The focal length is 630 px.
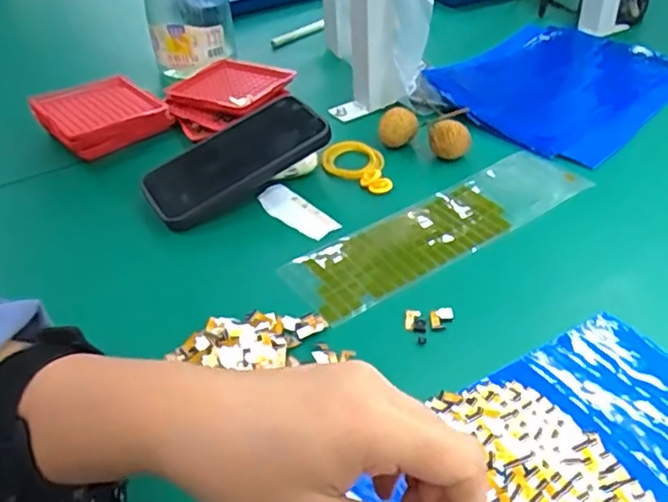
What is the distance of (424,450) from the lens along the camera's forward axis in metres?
0.204

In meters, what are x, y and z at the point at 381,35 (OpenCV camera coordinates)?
(0.046, -0.206, 0.603)

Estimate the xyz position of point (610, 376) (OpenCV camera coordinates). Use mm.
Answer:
(168, 76, 382)

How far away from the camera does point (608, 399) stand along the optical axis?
36.9 centimetres

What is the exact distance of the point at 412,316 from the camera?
0.422 m

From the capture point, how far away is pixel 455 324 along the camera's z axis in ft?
1.372

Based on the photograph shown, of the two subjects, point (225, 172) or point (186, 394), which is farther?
point (225, 172)

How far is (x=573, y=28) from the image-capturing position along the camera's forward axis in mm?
783

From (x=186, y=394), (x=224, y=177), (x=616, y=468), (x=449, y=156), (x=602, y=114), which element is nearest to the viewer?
(x=186, y=394)

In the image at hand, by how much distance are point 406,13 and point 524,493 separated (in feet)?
1.515

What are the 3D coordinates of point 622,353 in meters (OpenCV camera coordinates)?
(0.183, 0.065, 0.398)

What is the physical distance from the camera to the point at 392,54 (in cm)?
63.0

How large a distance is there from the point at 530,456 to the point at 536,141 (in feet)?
1.156

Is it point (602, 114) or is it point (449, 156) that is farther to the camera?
point (602, 114)

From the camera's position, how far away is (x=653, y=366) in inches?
15.37

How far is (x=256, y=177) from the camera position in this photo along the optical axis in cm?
51.3

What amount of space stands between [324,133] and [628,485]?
33.8 cm

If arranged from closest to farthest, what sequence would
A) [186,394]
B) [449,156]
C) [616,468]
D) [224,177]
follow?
[186,394], [616,468], [224,177], [449,156]

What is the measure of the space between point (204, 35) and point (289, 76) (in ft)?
0.353

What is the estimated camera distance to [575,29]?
784 mm

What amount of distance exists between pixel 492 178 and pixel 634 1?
0.398 metres

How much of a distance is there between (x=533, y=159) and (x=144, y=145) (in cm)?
35.9

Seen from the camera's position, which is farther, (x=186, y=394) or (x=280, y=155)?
(x=280, y=155)
